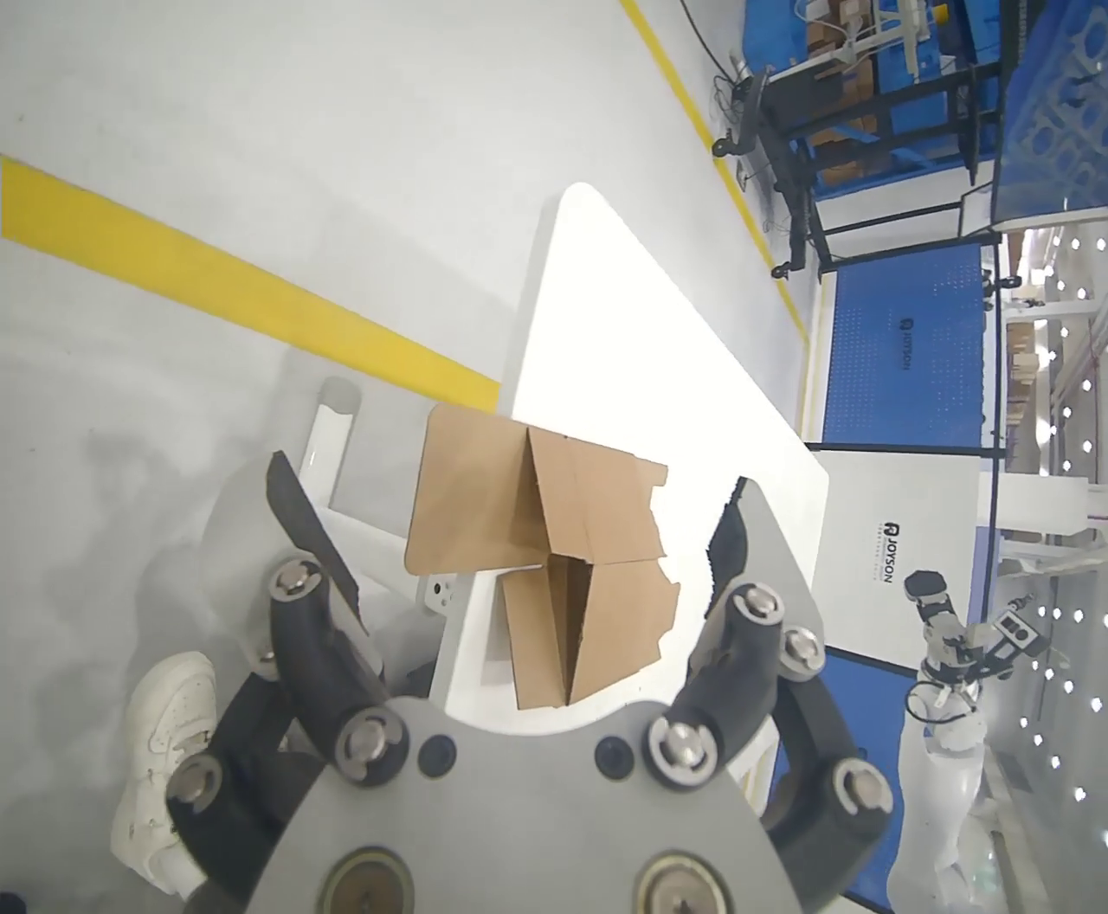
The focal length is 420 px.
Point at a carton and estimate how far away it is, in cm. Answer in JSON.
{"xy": [505, 493], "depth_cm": 21.5}
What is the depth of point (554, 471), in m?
0.223
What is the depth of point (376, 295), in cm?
77.9
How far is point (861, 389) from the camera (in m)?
2.961
